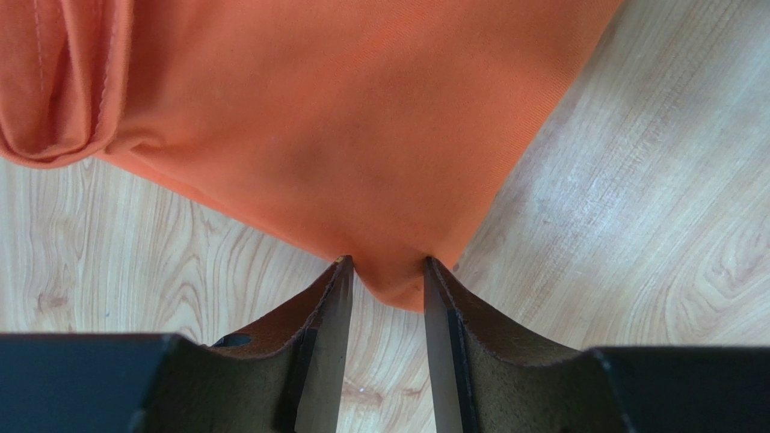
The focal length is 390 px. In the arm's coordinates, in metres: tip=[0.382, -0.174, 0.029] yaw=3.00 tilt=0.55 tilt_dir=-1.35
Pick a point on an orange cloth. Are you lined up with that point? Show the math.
Orange cloth: at (335, 116)
Where the gripper would land: (396, 254)
Gap right in the image ~ -0.023 m
Gap up in the image ~ 0.054 m
Image right, in the arm's axes = (cos(yaw), sin(yaw)) = (cos(3.00), sin(3.00)) = (-0.990, 0.141)
Image up, in the arm's axes = (-sin(yaw), cos(yaw)) = (-0.141, -0.990)
Move = gap right * image right + gap up * image up = -0.023 * (-0.990, 0.141) + 0.054 * (-0.141, -0.990) = (0.015, -0.057) m
Goal = tip + move = (0.382, -0.174) + (0.015, -0.057) = (0.397, -0.231) m
Length of the move = sqrt(0.015**2 + (-0.057)**2) = 0.059 m
Lined up (within 0.02 m)? 0.059 >= 0.02, so no
